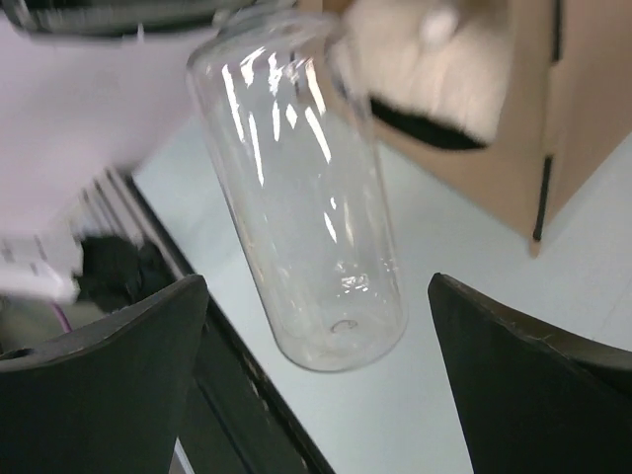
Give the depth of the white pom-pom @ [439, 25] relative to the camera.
~405 mm

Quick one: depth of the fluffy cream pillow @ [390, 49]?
~474 mm

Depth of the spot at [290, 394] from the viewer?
~453 mm

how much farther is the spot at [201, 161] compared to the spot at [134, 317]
~556 mm

